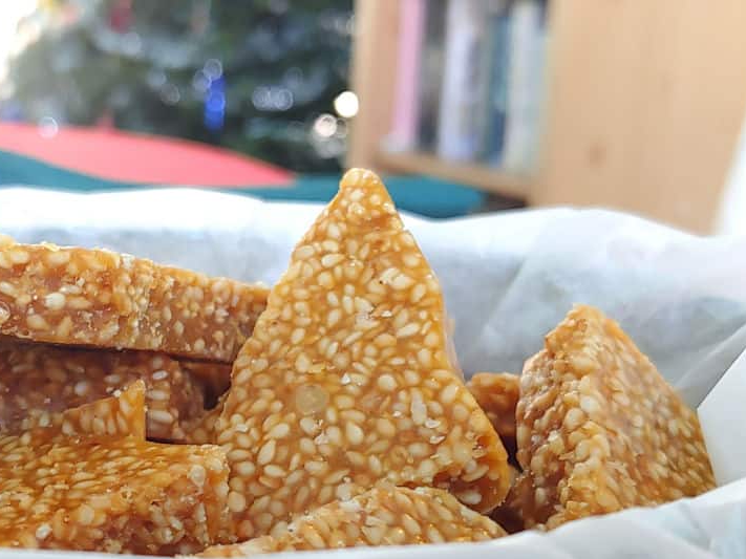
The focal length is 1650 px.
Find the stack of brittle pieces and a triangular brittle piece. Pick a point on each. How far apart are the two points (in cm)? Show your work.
Stack of brittle pieces: at (123, 399), depth ≈ 21.6 cm
Triangular brittle piece: at (354, 377), depth ≈ 22.2 cm
Difference across the image ≈ 3.1 cm
Depth difference = 22.2 - 21.6 = 0.6 cm
Straight-line distance = sqrt(difference across the image^2 + depth difference^2) = sqrt(3.1^2 + 0.6^2) = 3.2 cm
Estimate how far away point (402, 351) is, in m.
0.221
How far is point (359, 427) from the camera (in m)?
0.219
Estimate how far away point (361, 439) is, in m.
0.219
